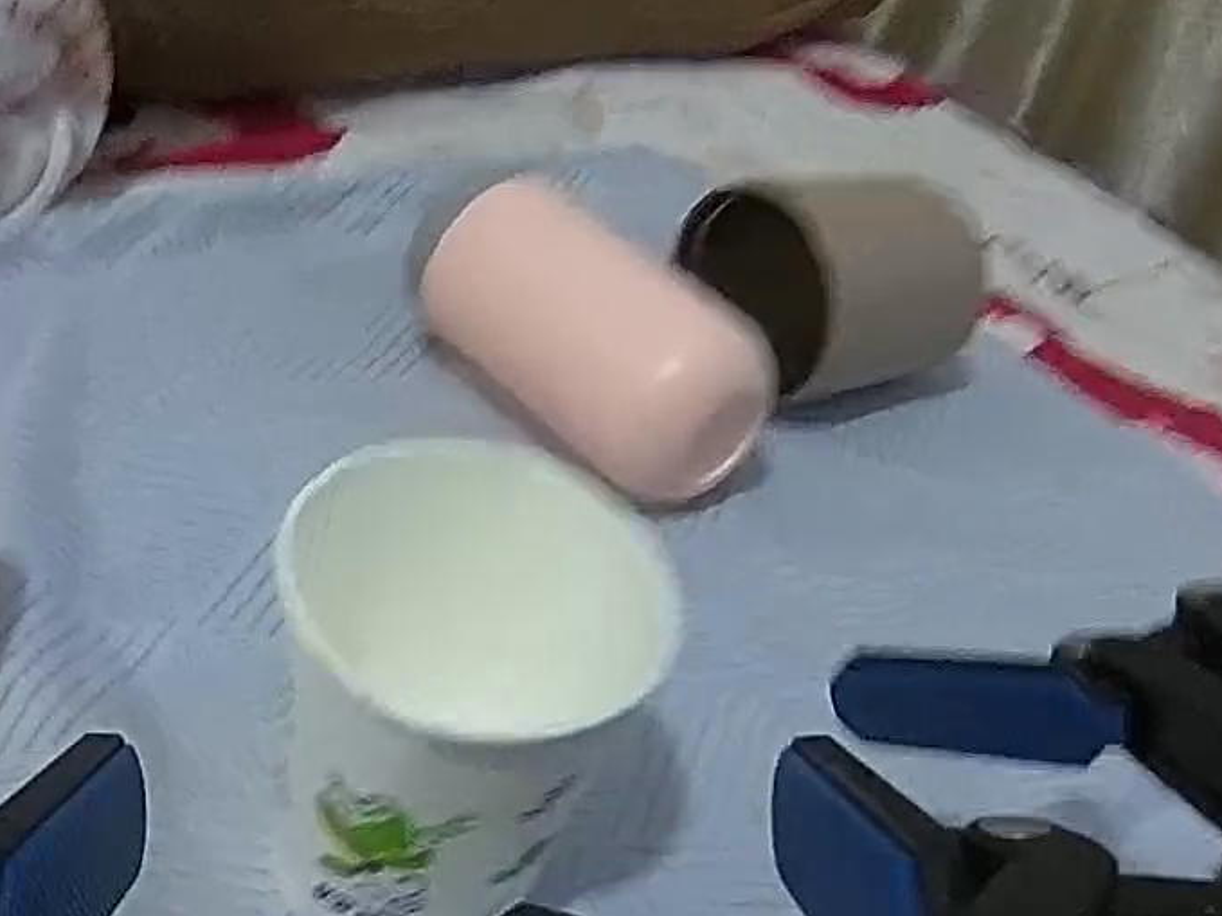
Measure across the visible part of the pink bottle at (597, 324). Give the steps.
True span ~ 5.9 cm
Edges: (533, 418), (645, 255)
Apparent span = sqrt((645 - 533)**2 + (418 - 255)**2) = 198 px
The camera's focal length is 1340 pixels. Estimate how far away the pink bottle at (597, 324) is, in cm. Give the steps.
Depth = focal length * true span / apparent span = 1340 * 5.9 / 198 = 39.9 cm
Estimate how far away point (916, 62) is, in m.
1.312
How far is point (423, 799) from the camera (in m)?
0.207
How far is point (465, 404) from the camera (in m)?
0.416
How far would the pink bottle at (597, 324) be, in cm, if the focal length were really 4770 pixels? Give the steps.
Depth = focal length * true span / apparent span = 4770 * 5.9 / 198 = 142.1 cm
